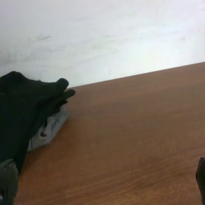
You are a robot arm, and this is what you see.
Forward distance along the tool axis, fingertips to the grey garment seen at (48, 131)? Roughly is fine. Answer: Around 24cm forward.
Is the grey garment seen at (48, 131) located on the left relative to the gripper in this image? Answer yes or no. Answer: Yes
